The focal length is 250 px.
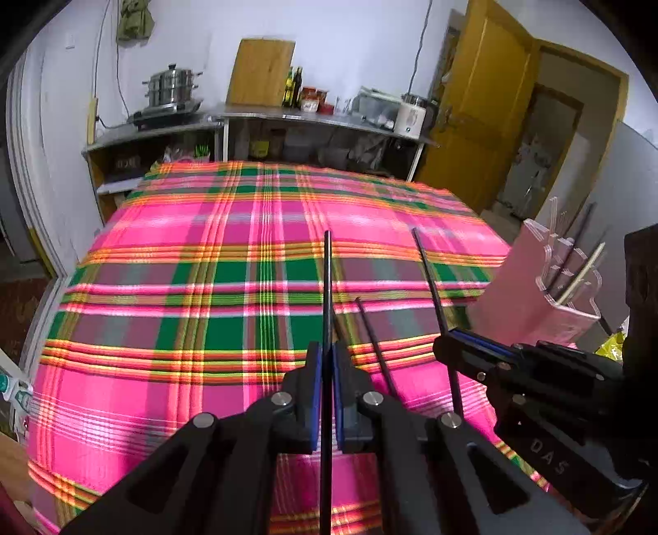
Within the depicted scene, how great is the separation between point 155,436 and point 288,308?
0.546ft

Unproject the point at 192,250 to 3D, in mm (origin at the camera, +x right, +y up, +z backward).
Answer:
(-156, 39, -268)

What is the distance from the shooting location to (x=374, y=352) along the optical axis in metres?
0.221

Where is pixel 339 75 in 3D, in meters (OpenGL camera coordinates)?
(0.084, 1.231, -1.127)

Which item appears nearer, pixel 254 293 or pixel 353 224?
pixel 254 293

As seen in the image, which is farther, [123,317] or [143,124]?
[143,124]

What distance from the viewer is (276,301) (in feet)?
0.788

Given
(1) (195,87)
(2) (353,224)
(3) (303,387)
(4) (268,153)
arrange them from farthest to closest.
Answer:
(4) (268,153)
(1) (195,87)
(2) (353,224)
(3) (303,387)

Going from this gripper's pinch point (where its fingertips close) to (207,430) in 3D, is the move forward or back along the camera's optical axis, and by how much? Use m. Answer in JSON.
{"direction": "back", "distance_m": 0.071}

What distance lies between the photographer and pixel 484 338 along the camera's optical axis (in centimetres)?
12.6

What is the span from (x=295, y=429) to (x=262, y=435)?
0.013 m

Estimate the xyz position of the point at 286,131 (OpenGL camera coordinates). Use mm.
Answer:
(-221, 862, -1244)

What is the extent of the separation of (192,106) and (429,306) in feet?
3.880

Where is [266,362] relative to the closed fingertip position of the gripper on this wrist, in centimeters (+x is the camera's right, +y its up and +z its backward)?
(-4.7, -3.0, -6.5)

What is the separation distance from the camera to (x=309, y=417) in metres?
0.074

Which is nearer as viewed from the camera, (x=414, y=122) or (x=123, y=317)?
(x=123, y=317)

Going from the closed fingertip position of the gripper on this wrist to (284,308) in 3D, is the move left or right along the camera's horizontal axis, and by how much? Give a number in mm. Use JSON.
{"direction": "left", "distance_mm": 38}

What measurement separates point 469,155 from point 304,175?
1.473 meters

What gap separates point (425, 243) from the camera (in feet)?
1.213

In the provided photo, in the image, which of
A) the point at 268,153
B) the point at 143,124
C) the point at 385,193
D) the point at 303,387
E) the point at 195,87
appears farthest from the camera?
the point at 268,153

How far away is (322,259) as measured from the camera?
0.953 feet

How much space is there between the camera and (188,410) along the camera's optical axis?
0.500 feet

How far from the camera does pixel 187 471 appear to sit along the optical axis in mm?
43

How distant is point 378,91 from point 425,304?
1395 millimetres

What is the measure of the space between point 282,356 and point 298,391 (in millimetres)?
123

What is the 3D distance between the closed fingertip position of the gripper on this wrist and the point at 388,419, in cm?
6.6

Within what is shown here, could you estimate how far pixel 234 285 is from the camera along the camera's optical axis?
0.244m
